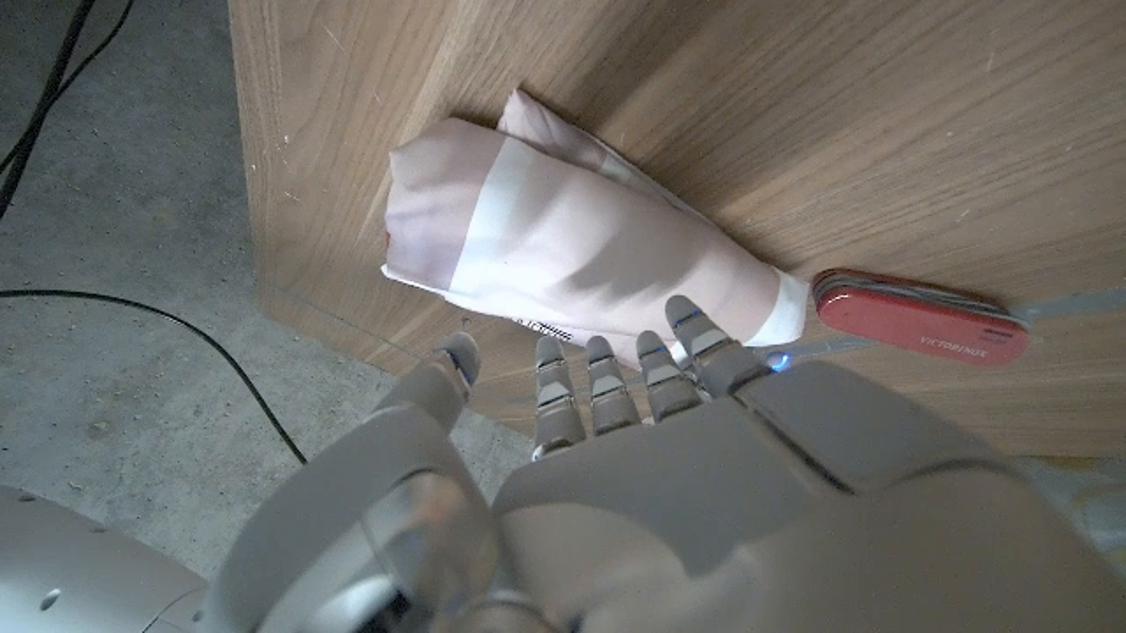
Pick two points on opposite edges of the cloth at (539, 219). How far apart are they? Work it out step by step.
Physical size ≈ 27.4 cm
Edges: (391, 158), (801, 327)
Size in pixels = √((801 − 391)² + (327 − 158)²) = 443 px
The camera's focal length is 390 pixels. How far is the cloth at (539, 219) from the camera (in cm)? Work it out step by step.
Distance from the camera = focal length × physical size / size in pixels = 390 × 27.4 / 443 = 24.1 cm
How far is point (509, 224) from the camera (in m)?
0.230
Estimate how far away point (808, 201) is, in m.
0.232
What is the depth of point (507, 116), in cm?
22.5
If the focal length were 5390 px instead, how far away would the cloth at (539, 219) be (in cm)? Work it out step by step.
Distance from the camera = focal length × physical size / size in pixels = 5390 × 27.4 / 443 = 333.4 cm
